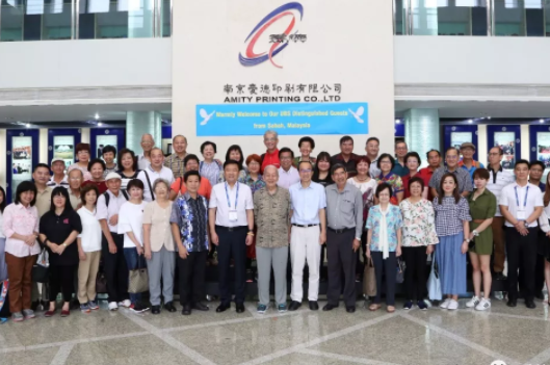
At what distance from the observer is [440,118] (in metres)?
10.3

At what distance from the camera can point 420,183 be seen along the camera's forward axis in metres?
5.01

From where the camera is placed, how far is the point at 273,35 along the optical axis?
807 cm

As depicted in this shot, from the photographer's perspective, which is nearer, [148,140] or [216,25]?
[148,140]

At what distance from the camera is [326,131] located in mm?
7984

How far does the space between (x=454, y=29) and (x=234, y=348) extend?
674 cm

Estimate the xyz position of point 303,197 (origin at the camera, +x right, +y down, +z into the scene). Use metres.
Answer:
(0.28, 0.15, 5.01)

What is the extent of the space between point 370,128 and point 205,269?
3.91 meters

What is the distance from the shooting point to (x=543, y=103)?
8465 millimetres

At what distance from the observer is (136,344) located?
3.99 meters

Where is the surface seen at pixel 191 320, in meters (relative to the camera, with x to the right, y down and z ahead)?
(-0.78, 1.30, 4.69)

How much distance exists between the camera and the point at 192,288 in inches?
200

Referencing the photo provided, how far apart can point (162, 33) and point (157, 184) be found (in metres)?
4.37

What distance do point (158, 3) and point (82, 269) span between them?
5.35 m

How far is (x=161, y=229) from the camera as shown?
4942 millimetres

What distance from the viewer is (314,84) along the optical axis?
801 cm

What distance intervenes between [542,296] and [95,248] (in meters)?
4.75

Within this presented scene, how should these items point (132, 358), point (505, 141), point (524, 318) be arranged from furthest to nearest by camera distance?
point (505, 141)
point (524, 318)
point (132, 358)

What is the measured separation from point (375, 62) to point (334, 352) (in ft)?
17.9

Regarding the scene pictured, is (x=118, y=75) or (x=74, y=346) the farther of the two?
(x=118, y=75)

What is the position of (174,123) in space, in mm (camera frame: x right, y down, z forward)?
(-1633, -960, 8111)

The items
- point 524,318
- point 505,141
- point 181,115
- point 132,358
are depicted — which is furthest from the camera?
point 505,141

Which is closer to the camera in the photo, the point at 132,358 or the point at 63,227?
the point at 132,358
